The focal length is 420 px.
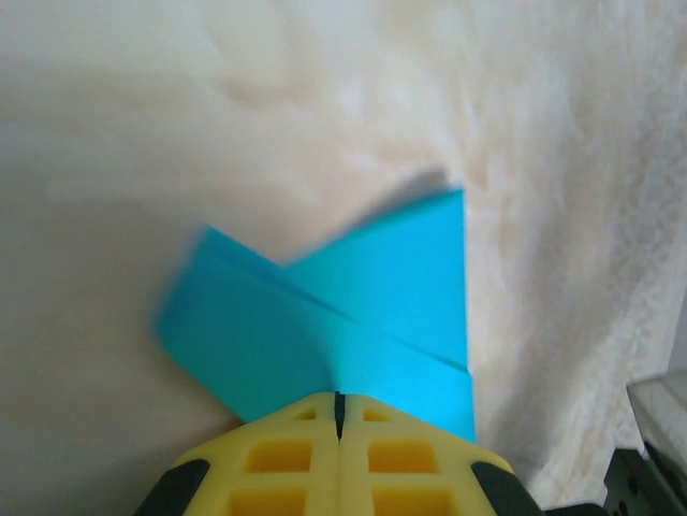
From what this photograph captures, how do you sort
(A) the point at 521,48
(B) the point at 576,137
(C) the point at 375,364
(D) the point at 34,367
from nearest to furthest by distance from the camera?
1. (D) the point at 34,367
2. (C) the point at 375,364
3. (A) the point at 521,48
4. (B) the point at 576,137

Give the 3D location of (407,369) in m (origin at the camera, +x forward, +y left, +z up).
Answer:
(0.114, -0.019, -0.029)

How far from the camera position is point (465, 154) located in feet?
0.38

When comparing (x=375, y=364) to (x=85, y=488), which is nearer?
(x=85, y=488)

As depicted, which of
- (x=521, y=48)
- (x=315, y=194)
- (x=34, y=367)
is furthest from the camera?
(x=521, y=48)

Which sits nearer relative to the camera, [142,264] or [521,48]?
[142,264]

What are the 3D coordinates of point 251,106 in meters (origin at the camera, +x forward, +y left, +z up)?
(0.068, 0.014, 0.025)

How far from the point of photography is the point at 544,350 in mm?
191

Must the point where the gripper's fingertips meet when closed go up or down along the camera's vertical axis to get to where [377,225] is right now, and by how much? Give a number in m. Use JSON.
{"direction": "up", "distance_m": 0.042}

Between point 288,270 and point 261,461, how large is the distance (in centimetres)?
3.4

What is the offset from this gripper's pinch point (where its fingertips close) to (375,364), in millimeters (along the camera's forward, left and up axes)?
(10, -9, 9)

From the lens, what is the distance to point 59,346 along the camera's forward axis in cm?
5.6

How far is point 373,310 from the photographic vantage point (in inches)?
3.88

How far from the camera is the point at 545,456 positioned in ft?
0.75

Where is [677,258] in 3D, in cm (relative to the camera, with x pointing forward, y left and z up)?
(41.8, -34.2, 0.3)

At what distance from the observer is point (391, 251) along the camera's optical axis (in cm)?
9.8

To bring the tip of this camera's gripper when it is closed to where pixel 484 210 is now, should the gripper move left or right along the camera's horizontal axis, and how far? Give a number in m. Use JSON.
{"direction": "right", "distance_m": 0.044}

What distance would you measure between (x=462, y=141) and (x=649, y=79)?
0.19m

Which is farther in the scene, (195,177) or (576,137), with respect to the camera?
(576,137)

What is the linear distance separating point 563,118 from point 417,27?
0.09 meters

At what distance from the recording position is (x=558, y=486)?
262 millimetres

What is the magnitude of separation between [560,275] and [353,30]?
153 millimetres

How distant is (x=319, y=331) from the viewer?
3.48 inches

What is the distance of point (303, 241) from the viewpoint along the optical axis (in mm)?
81

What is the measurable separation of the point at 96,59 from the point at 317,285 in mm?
52

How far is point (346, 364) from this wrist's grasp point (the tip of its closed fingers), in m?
0.01

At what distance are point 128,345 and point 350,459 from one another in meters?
0.04
